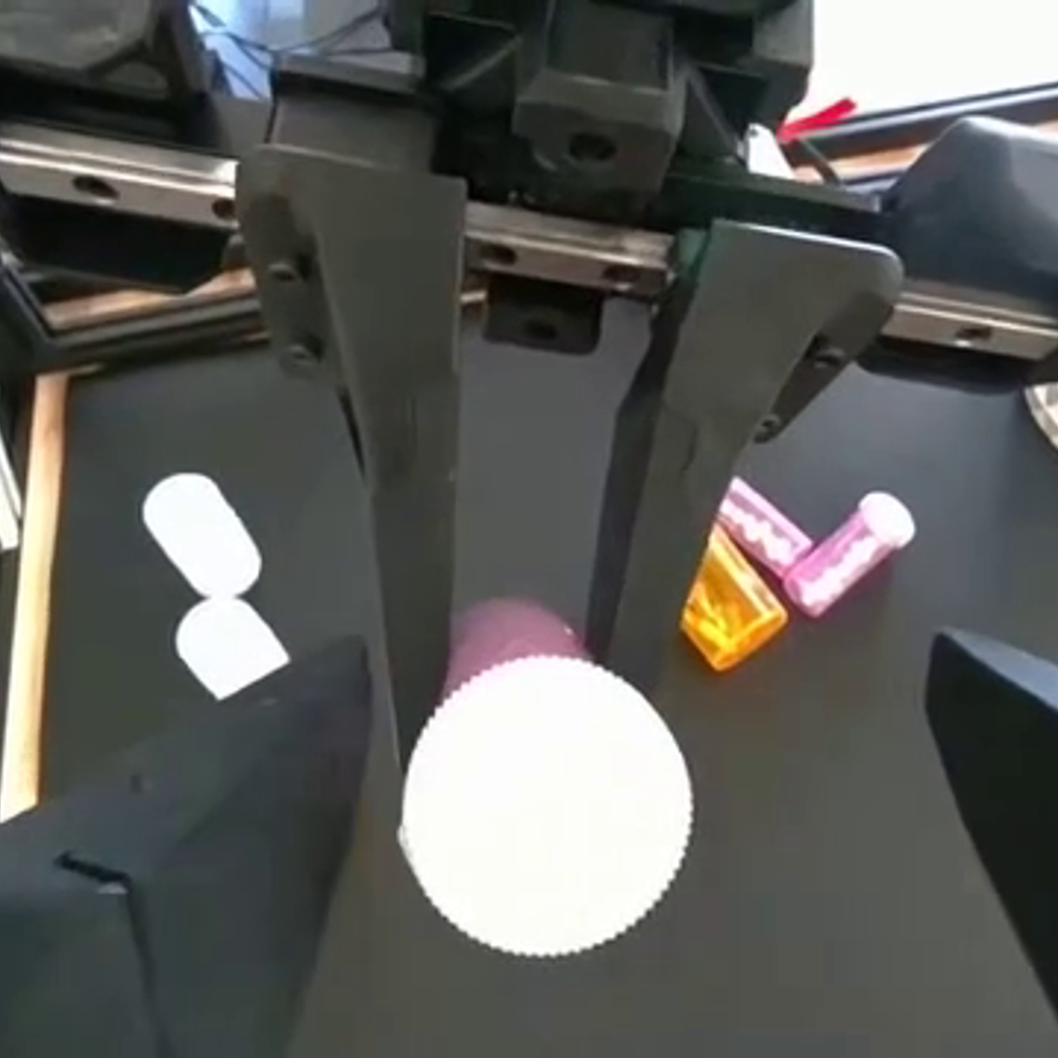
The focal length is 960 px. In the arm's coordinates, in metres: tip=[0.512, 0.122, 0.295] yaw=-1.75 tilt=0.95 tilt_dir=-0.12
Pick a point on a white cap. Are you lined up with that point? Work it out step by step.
White cap: pixel (545, 833)
Spot straight below the gripper: (674, 1017)
Error right in the image ≈ -0.014 m
Error up in the image ≈ -0.019 m, after correcting for the viewing angle (in raw pixels, the point is above the landing spot)
Image right, in the arm's axes = (cos(yaw), sin(yaw)) = (cos(-1.75), sin(-1.75)) = (-0.178, -0.984)
Image up, in the arm's axes = (-sin(yaw), cos(yaw)) = (0.984, -0.178)
Move = error right * image right + error up * image up = -0.014 * (-0.178, -0.984) + (-0.019) * (0.984, -0.178) = (-0.016, 0.017) m
Goal = tip + move = (0.512, 0.122) + (-0.016, 0.017) = (0.496, 0.139) m
Length of the move = sqrt((-0.016)^2 + 0.017^2) = 0.023 m
Lined up (within 0.02 m)? 0.023 >= 0.02, so no
